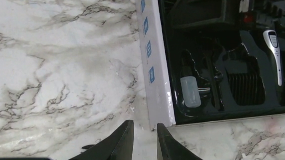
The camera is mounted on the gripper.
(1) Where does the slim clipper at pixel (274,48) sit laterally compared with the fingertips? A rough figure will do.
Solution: That's 17 cm right.
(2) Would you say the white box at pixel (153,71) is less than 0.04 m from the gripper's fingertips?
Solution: no
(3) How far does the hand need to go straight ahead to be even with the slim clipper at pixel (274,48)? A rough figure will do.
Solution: 14 cm.
